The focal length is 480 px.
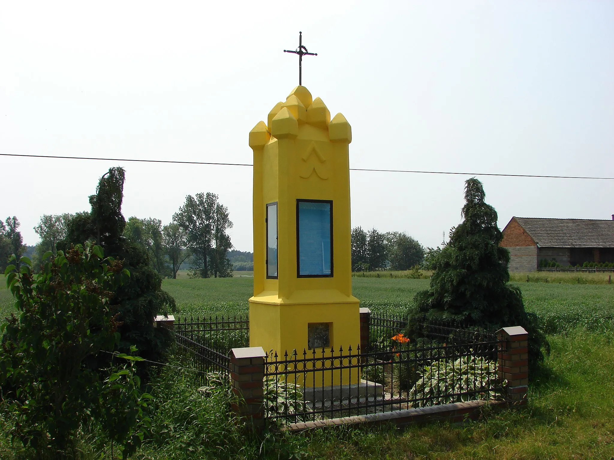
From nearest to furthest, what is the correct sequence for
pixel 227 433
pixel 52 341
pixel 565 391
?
pixel 52 341, pixel 227 433, pixel 565 391

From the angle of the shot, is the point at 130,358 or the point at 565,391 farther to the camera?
the point at 565,391

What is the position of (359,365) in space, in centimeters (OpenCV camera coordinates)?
(63, 162, 578)

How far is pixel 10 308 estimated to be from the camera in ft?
53.1

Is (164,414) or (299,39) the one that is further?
(299,39)

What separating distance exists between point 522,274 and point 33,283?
4048cm

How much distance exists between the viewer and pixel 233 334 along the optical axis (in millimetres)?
10102

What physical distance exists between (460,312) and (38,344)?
710cm

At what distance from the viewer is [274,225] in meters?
7.41

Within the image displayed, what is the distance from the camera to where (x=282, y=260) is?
699 cm

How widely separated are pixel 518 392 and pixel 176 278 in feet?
194

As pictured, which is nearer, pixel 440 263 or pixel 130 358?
pixel 130 358

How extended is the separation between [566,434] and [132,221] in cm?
6175

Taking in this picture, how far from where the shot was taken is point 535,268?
4431cm

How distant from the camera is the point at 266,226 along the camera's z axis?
7594 mm

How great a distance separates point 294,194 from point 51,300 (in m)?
3.92

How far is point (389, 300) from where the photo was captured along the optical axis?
21250 mm

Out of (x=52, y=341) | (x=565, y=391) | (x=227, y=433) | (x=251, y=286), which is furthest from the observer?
(x=251, y=286)

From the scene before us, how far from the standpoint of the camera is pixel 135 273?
6.46m

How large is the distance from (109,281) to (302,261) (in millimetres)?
3653

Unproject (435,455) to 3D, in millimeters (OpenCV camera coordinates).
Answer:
(1323, 2329, 5000)

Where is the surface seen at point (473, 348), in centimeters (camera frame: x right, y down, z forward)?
(229, 163, 666)

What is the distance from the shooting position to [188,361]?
24.5 ft
